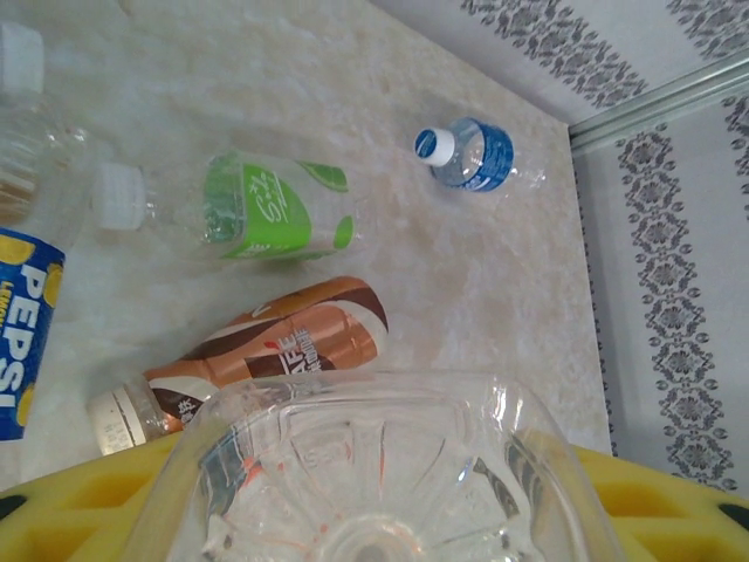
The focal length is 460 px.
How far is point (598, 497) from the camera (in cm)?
6.6
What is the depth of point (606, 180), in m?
0.697
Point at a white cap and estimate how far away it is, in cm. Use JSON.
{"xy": [21, 46], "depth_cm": 19.9}
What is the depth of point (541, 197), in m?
0.580
